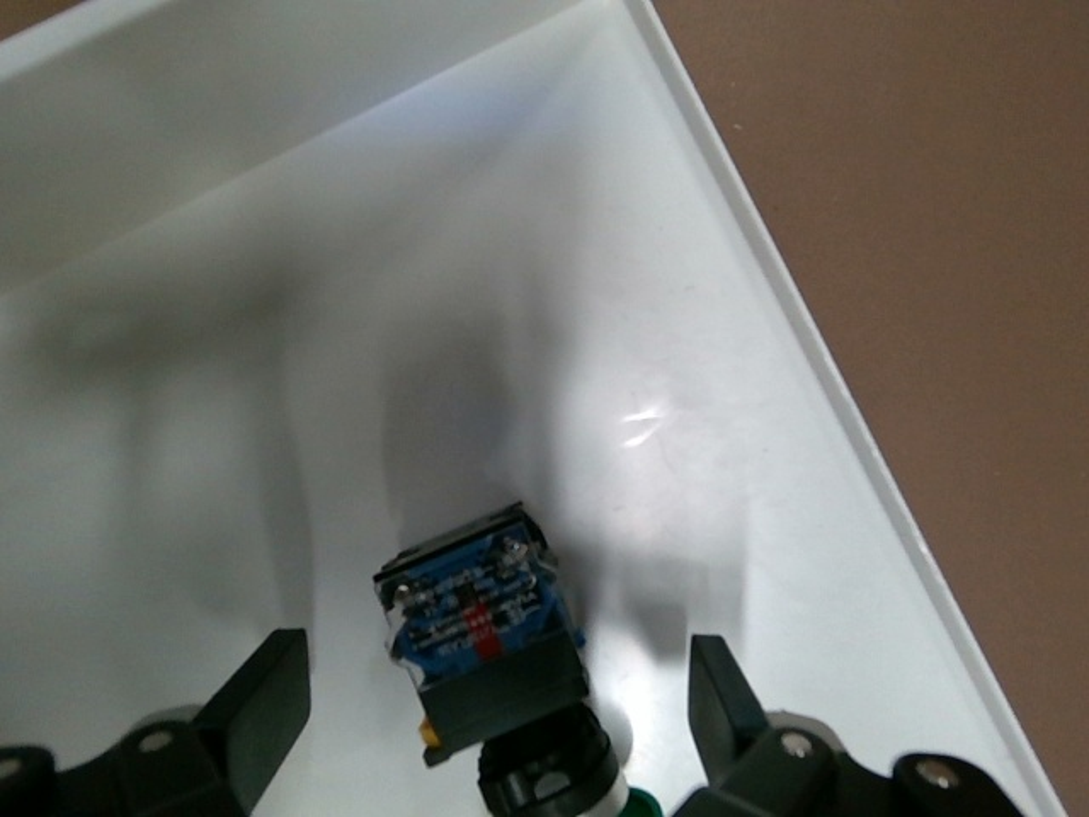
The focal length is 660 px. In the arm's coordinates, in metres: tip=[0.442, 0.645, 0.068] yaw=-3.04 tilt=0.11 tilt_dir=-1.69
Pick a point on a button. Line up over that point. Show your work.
Button: pixel (485, 639)
Spot straight below the gripper: (505, 650)
Gap right in the image: about -0.003 m
Gap up in the image: about 0.014 m
Image right, in the arm's axes = (cos(yaw), sin(yaw)) = (cos(-3.04), sin(-3.04)) = (-0.995, -0.101)
Image up, in the arm's axes = (-sin(yaw), cos(yaw)) = (0.101, -0.995)
Move = gap right * image right + gap up * image up = -0.003 * (-0.995, -0.101) + 0.014 * (0.101, -0.995) = (0.004, -0.014) m
New position = tip + move = (0.442, 0.645) + (0.004, -0.014) = (0.446, 0.631) m
Distance to move = sqrt(0.004^2 + (-0.014)^2) = 0.015 m
Lined up already (within 0.02 m)? 0.015 < 0.02, so yes
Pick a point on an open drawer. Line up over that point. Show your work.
Open drawer: pixel (256, 392)
Spot straight below the gripper: (505, 650)
Gap right in the image: about -0.058 m
Gap up in the image: about 0.065 m
Image right, in the arm's axes = (cos(yaw), sin(yaw)) = (cos(-3.04), sin(-3.04)) = (-0.995, -0.101)
Image up, in the arm's axes = (-sin(yaw), cos(yaw)) = (0.101, -0.995)
Move = gap right * image right + gap up * image up = -0.058 * (-0.995, -0.101) + 0.065 * (0.101, -0.995) = (0.064, -0.059) m
New position = tip + move = (0.442, 0.645) + (0.064, -0.059) = (0.506, 0.586) m
Distance to move = sqrt(0.064^2 + (-0.059)^2) = 0.087 m
Lined up already (within 0.02 m)? 0.087 >= 0.02, so no
